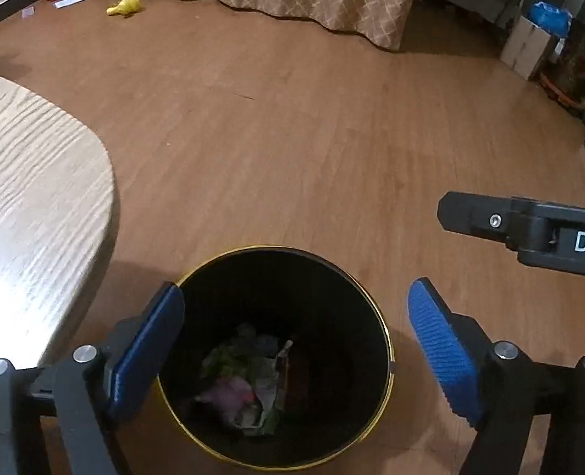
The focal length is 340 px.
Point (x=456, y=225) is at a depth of 0.140m.
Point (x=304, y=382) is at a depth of 0.505m.
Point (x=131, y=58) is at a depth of 0.973m.
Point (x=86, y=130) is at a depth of 0.180m.
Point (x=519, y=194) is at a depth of 0.940m.
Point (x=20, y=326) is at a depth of 0.111m.
